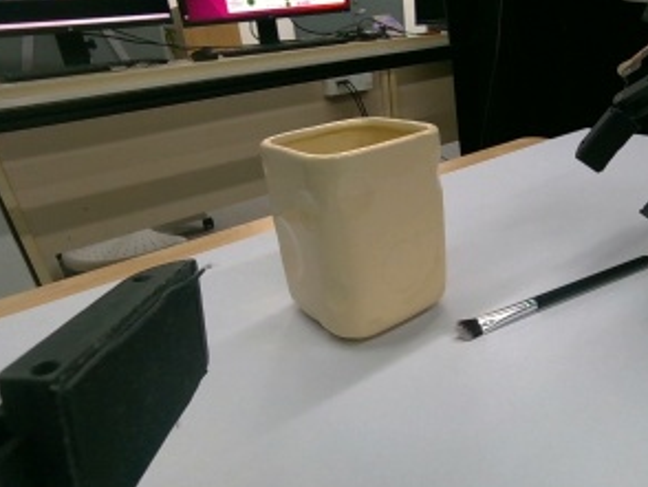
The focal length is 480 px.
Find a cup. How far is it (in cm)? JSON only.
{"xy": [360, 223], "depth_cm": 23.9}
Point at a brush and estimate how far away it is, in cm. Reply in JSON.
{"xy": [554, 298], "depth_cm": 28.8}
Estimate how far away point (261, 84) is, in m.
1.143
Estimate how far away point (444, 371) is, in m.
0.244
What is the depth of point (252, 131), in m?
1.475
